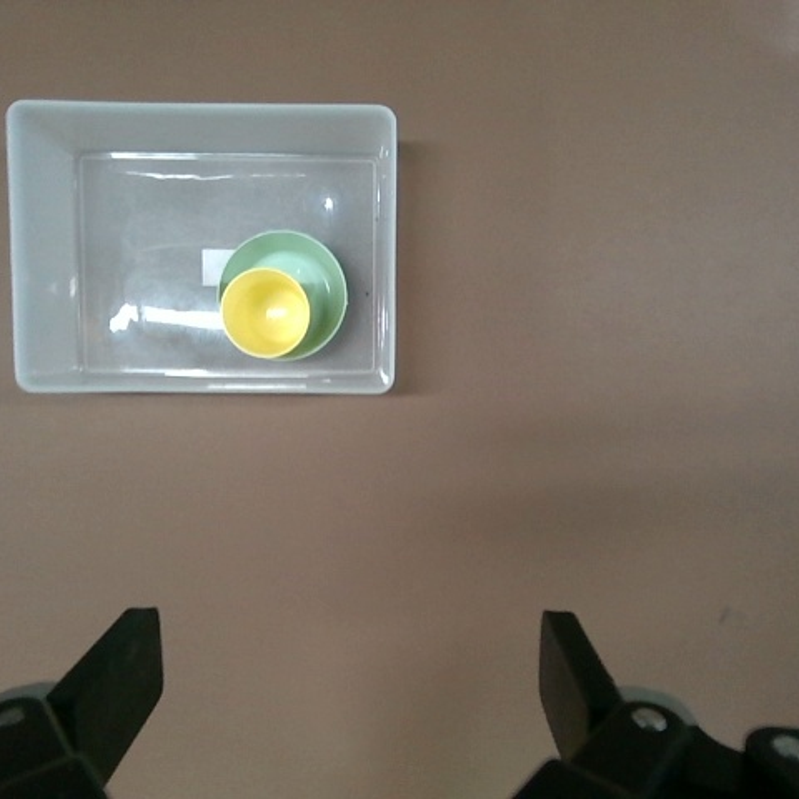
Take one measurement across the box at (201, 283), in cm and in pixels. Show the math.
True size ≈ 25.9 cm
Endpoints: (200, 391), (203, 105)
Size in the image = √((203 − 200)² + (391 − 105)²) = 286 px
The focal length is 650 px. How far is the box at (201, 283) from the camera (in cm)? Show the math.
Distance from the camera = focal length × true size / size in the image = 650 × 25.9 / 286 = 58.9 cm
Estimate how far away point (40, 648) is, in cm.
65.4
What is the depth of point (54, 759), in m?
0.095
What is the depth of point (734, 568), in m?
0.675
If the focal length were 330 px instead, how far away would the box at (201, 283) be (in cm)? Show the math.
Distance from the camera = focal length × true size / size in the image = 330 × 25.9 / 286 = 29.9 cm
